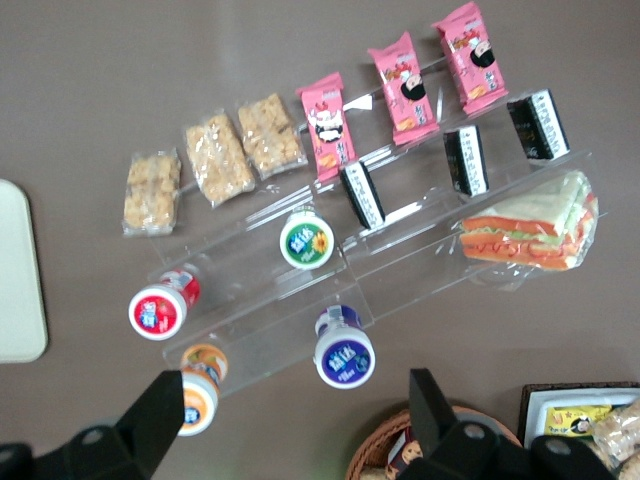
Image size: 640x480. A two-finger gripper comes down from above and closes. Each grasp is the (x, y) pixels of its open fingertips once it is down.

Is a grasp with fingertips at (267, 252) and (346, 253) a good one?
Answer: Yes

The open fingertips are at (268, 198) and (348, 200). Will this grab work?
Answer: No

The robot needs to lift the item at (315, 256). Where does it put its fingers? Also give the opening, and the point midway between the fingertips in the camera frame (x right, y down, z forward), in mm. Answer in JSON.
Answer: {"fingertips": [[272, 236], [340, 238]], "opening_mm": 75, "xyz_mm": [-20, -3, 423]}

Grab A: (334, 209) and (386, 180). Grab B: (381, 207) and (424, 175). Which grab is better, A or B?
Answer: A

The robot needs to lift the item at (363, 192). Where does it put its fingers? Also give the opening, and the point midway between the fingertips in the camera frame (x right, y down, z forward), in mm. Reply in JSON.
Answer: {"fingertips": [[339, 203], [380, 185]], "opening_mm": 51, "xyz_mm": [41, -53, 445]}

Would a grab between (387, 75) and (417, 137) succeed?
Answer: No

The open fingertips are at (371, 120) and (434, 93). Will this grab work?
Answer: Yes

